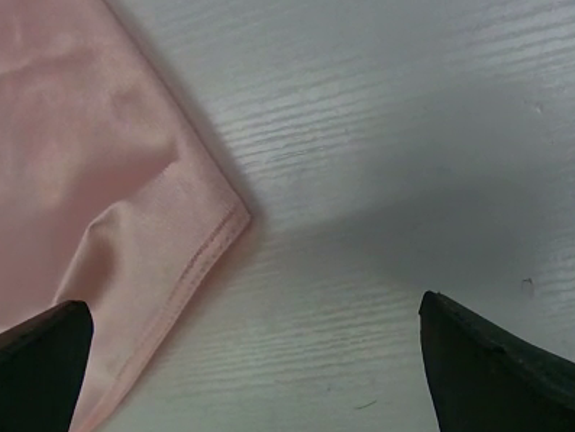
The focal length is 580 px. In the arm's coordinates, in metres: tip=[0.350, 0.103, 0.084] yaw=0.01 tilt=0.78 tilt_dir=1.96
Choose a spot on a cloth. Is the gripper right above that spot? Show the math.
Cloth: at (5, 163)
Where the gripper would land: (315, 265)
Gap right in the picture ≈ -0.134 m
Gap up in the picture ≈ 0.036 m
Picture right, in the arm's axes = (cos(yaw), sin(yaw)) = (cos(0.01), sin(0.01)) = (1.000, 0.010)
Picture up, in the arm's axes = (-sin(yaw), cos(yaw)) = (-0.010, 1.000)
Move = gap right × picture right + gap up × picture up = -0.134 × (1.000, 0.010) + 0.036 × (-0.010, 1.000) = (-0.134, 0.035) m
New position = tip + move = (0.350, 0.103) + (-0.134, 0.035) = (0.216, 0.138) m
Length of the move = √((-0.134)² + 0.035²) = 0.138 m
Lined up (within 0.02 m)? 0.138 ≥ 0.02, so no
